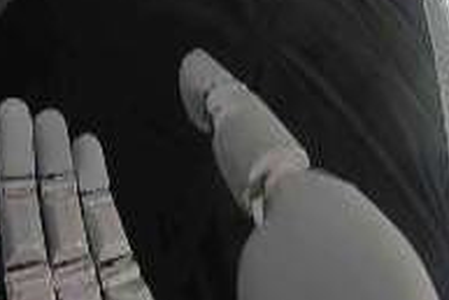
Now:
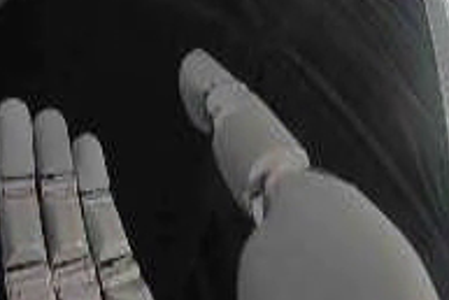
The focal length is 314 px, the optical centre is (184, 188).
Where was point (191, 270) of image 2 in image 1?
[192, 271]
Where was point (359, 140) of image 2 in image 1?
[358, 140]
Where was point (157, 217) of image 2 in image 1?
[157, 218]
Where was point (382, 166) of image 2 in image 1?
[382, 165]
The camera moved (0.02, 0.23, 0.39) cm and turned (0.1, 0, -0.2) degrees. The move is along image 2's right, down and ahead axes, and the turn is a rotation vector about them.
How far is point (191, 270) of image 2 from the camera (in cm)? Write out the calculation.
In image 1: (192, 271)
Lens distortion: too large to triangulate
Depth ~ 59.5 cm
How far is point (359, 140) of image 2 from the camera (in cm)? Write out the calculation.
In image 1: (358, 140)
Lens distortion: too large to triangulate
Depth ~ 100.1 cm
